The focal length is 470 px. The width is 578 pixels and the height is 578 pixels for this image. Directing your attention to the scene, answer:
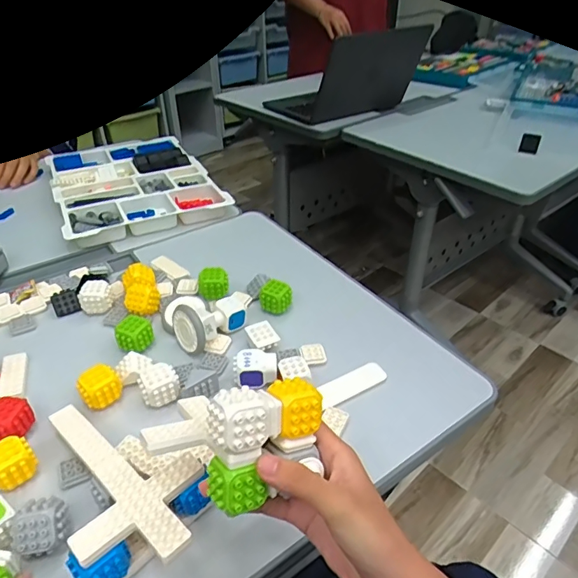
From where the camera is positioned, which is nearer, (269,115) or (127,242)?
(127,242)

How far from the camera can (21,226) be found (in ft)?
2.566

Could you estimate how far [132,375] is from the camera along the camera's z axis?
0.496m

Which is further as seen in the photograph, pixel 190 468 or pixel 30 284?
pixel 30 284

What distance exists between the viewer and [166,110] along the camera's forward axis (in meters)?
2.481

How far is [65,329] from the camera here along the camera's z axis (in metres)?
0.580

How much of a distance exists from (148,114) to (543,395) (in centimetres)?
217.7

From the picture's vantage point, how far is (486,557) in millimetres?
983

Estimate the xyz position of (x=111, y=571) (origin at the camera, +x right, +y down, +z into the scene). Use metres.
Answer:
(-0.124, 0.197, 0.328)

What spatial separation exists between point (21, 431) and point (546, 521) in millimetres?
1070

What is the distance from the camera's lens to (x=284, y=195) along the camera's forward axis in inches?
57.82

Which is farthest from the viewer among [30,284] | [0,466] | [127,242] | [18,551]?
[127,242]

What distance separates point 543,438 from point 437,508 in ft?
1.157

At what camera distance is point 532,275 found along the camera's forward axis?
5.296ft

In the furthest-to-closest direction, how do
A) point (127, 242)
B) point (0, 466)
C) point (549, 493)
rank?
point (549, 493)
point (127, 242)
point (0, 466)

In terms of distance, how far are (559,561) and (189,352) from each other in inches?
36.16

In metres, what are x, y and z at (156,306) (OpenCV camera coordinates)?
(-0.166, 0.022, 0.593)

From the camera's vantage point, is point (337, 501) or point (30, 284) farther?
point (30, 284)

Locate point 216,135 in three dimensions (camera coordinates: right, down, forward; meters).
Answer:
(-0.416, -0.874, 2.687)

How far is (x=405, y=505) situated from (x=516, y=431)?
366mm

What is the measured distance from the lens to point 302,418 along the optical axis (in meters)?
0.316

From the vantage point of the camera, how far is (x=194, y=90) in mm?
2520

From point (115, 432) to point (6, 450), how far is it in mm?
95
